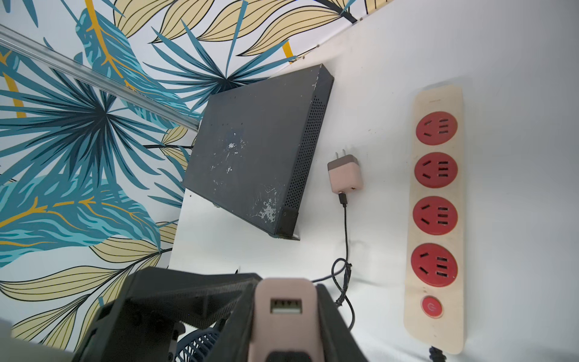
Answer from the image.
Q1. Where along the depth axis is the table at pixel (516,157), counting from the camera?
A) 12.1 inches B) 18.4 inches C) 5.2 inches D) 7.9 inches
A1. D) 7.9 inches

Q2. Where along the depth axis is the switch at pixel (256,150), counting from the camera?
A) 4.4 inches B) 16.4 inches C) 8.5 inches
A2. B) 16.4 inches

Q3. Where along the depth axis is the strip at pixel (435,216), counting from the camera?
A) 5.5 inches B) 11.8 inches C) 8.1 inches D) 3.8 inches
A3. C) 8.1 inches

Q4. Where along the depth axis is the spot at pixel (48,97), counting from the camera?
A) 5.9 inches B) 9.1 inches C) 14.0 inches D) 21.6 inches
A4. D) 21.6 inches

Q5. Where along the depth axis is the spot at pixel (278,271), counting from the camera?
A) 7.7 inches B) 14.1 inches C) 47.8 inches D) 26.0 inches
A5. B) 14.1 inches

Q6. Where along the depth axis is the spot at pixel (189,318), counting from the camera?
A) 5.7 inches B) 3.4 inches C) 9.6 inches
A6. A) 5.7 inches

